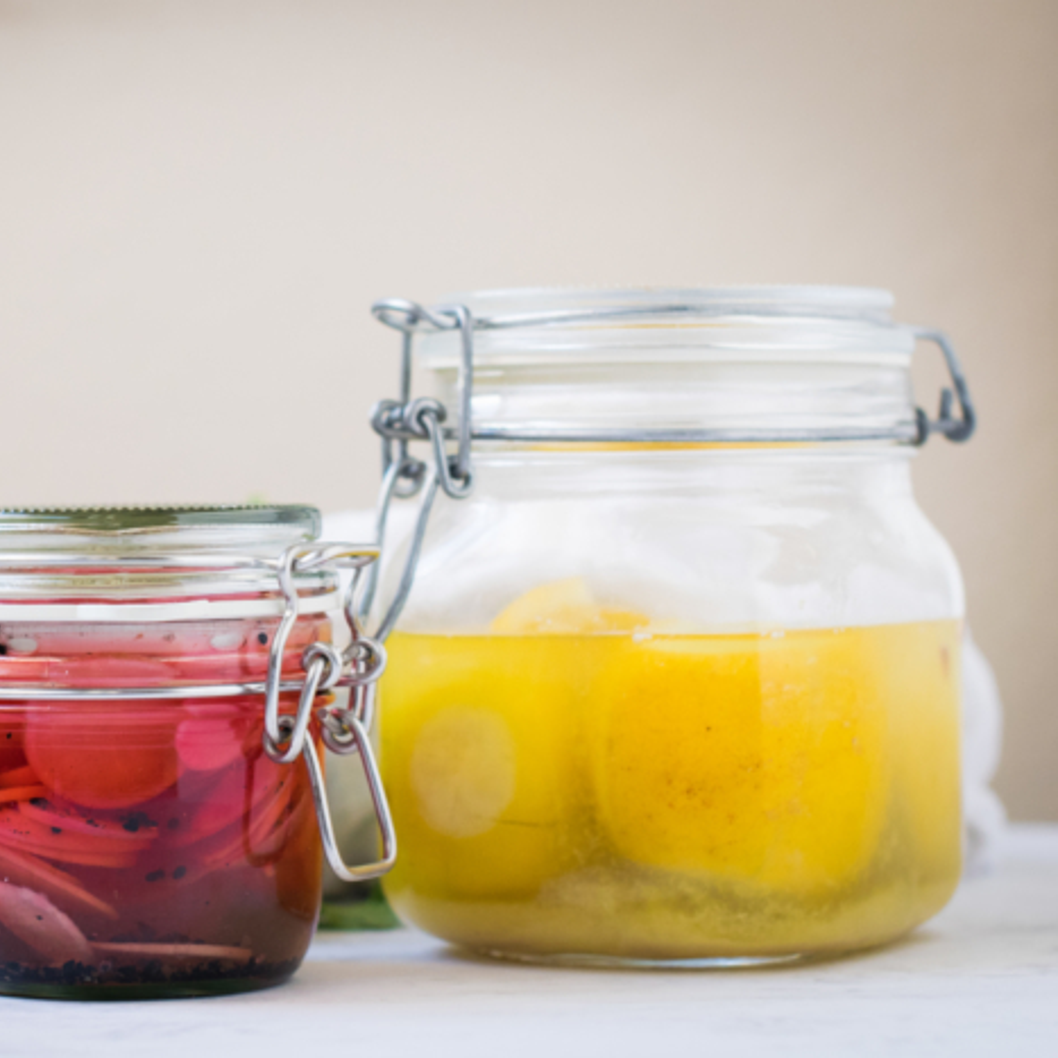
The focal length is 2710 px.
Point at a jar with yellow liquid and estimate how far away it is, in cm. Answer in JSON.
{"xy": [669, 628], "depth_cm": 54.4}
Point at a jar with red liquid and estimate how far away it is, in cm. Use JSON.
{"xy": [128, 739], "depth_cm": 51.5}
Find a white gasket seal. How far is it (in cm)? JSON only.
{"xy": [112, 610], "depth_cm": 51.7}
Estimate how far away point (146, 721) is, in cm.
51.6
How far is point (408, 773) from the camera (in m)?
0.574
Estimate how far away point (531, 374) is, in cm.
57.5
